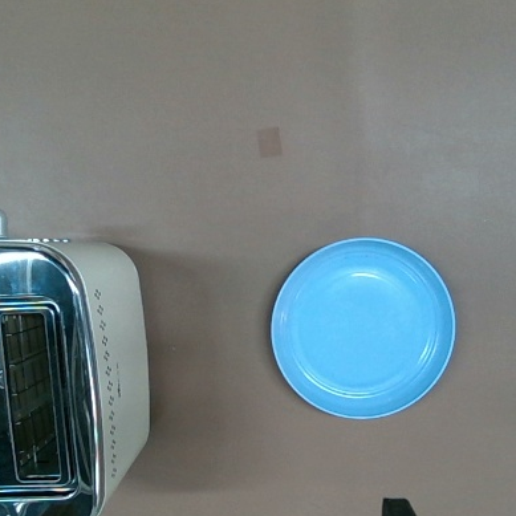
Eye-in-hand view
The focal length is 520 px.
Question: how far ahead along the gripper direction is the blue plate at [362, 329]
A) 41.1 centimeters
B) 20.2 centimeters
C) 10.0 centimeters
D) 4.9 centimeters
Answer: A

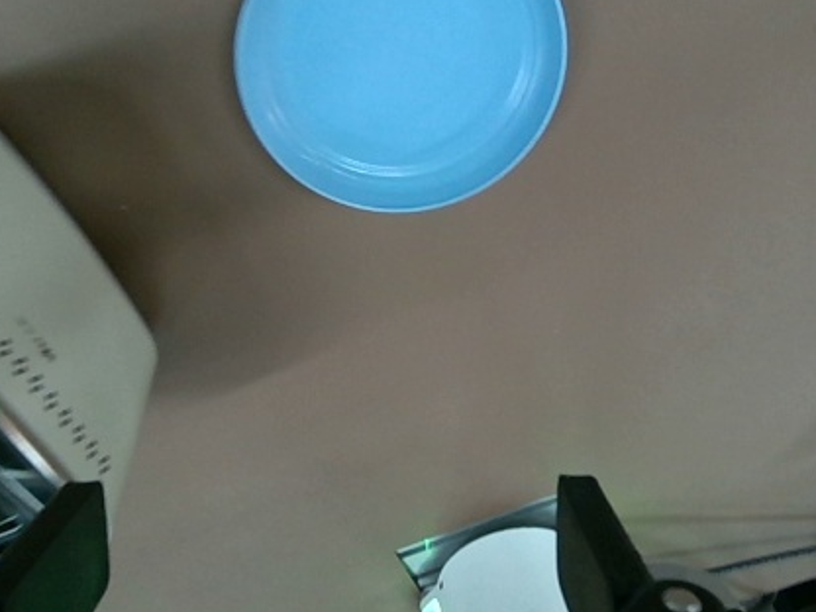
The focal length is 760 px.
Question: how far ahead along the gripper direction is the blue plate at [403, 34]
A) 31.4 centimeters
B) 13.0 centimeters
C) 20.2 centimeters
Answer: A

